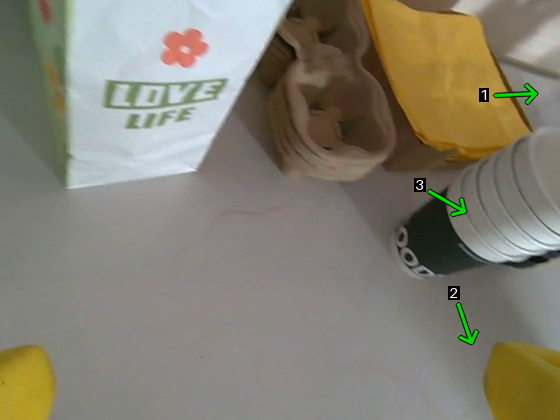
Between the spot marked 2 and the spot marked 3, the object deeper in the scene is the spot marked 2.
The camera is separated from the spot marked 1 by 29 in.
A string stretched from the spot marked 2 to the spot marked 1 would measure 19 in.
